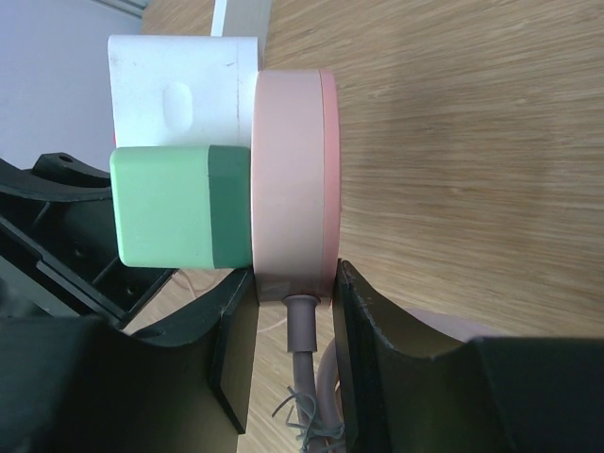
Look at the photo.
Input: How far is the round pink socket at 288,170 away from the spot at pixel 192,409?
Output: 7.3 centimetres
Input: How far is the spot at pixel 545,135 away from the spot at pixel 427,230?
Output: 8.2 centimetres
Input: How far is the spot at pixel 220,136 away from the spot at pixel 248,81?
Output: 2.4 centimetres
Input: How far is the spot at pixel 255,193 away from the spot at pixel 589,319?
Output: 16.4 centimetres
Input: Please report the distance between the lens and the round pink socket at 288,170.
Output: 11.7 centimetres
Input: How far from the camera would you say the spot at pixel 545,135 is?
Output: 18.4 centimetres
